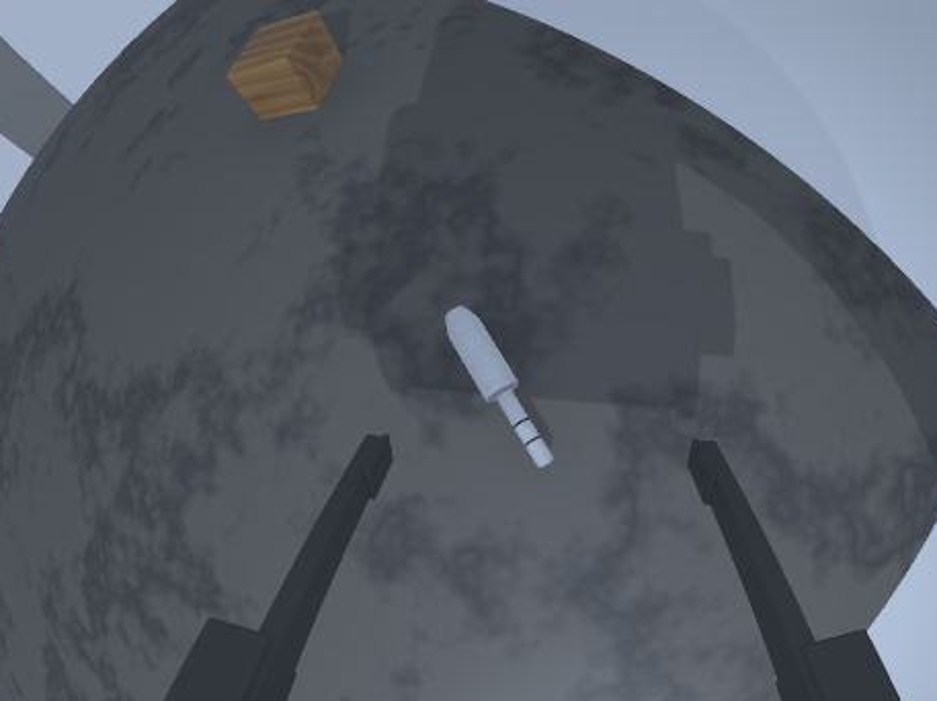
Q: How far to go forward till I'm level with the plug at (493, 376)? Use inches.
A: 1in
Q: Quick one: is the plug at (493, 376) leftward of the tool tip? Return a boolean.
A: True
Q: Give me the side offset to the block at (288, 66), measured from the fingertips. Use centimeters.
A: 13cm left
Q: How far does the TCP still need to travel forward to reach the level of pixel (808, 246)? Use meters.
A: 0.06m
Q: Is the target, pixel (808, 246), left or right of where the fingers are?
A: Right
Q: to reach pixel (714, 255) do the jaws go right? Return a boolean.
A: True
